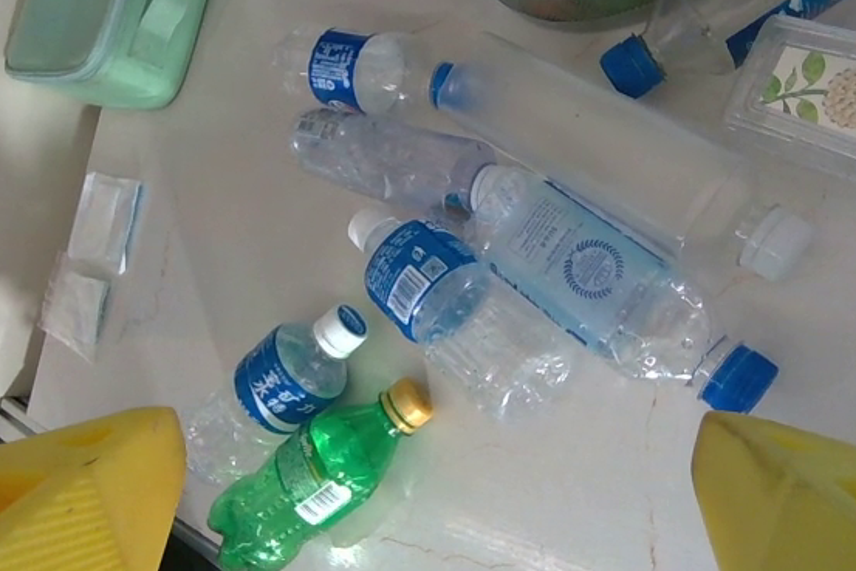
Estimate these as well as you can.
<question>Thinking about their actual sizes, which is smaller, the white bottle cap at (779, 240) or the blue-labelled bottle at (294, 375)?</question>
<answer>The white bottle cap</answer>
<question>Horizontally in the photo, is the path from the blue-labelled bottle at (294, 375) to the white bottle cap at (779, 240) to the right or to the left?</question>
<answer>Right</answer>
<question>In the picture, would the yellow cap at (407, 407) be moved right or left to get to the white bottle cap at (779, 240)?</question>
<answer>Right</answer>
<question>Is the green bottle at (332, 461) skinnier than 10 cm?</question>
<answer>Yes</answer>
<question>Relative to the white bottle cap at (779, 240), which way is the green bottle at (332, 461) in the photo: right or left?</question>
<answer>Left</answer>
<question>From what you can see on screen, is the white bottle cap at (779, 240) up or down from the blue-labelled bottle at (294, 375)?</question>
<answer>Up</answer>
